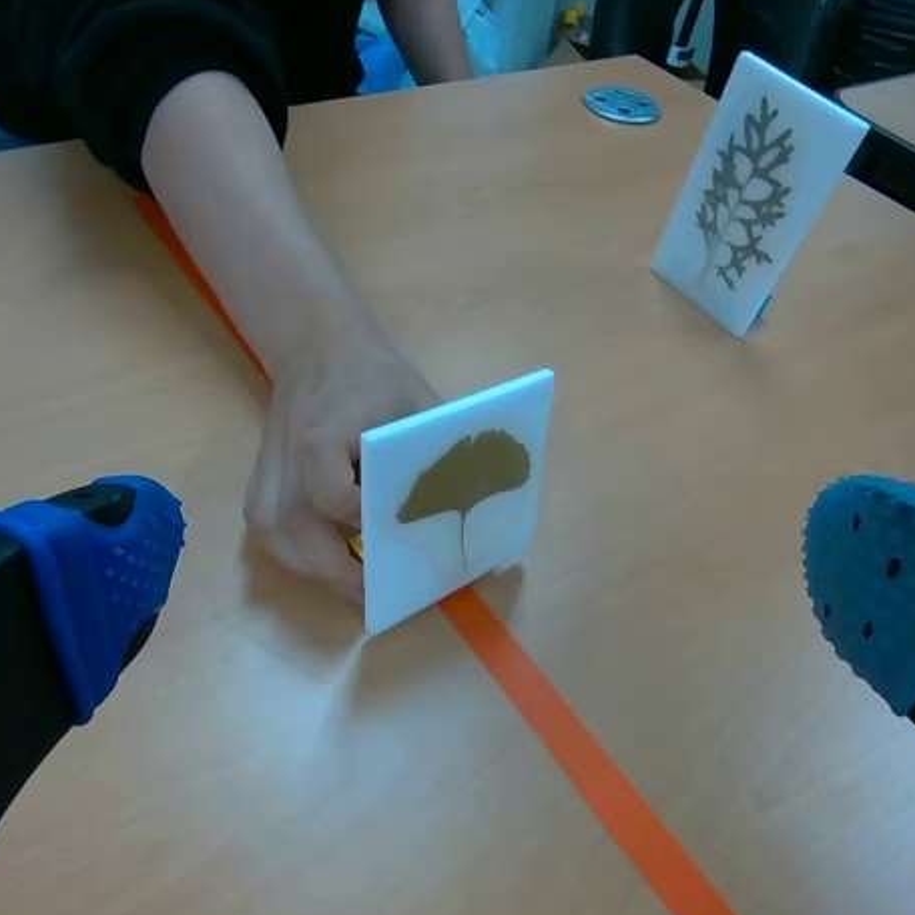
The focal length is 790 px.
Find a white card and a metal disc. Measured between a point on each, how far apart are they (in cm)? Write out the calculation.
White card: pixel (779, 143), depth ≈ 45.0 cm
Metal disc: pixel (615, 103), depth ≈ 72.2 cm
Offset in the image plane ≈ 15.5 cm
Depth offset = 72.2 - 45.0 = 27.2 cm
Straight-line distance = √(offset in the image plane² + depth offset²) = √(15.5² + 27.2²) = 31.3 cm
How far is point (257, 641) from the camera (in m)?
0.329
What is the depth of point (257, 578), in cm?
34.9
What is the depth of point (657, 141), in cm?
68.9
